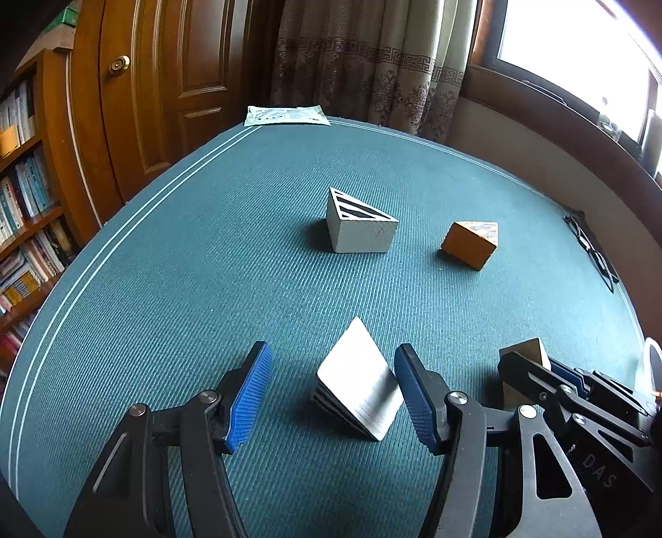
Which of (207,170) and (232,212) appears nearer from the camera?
(232,212)

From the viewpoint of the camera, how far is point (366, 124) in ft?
1.315

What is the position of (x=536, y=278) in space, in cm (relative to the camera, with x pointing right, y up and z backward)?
(20.7, 0.2, -19.4)

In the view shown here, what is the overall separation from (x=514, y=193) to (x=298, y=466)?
463 mm

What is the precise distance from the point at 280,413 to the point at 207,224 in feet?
0.495

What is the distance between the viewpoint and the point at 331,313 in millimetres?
145

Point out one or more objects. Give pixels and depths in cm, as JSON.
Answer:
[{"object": "orange striped wedge", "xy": [472, 244], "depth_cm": 17.7}, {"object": "plain white wedge", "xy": [355, 392], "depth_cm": 9.1}, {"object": "green table", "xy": [206, 257], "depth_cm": 16.0}, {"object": "printed paper packet", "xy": [286, 116], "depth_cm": 37.1}]

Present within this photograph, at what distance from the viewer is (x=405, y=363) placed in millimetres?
99

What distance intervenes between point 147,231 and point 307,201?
14.3 cm

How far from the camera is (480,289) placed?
17.4cm

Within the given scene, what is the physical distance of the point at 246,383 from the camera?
0.084 meters

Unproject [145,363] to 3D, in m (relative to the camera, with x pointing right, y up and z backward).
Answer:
(-0.101, -0.045, -0.106)

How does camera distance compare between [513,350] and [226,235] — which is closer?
[513,350]

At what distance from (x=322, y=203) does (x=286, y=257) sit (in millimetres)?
73

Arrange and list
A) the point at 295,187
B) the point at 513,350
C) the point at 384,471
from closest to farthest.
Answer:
the point at 384,471 → the point at 513,350 → the point at 295,187

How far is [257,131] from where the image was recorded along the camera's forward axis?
0.328 meters

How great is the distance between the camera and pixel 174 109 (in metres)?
0.603

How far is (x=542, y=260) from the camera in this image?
217 millimetres
